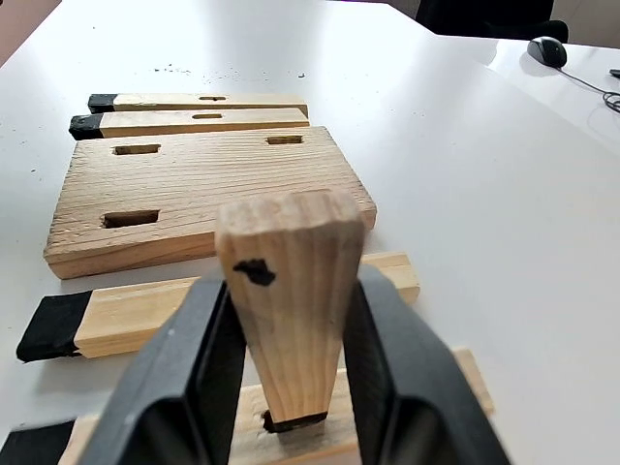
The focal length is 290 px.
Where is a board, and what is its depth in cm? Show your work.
Pixel: (137, 208)
Opposite edges: (55, 212), (351, 169)
Apparent span = √((351 − 55)² + (212 − 169)²) = 299 px
Real span ≈ 22.6 cm
Distance from the camera = focal length × real span / apparent span = 290 × 22.6 / 299 = 21.9 cm
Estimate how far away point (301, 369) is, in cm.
9.2
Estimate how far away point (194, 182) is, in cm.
23.5
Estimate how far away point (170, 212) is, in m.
0.21
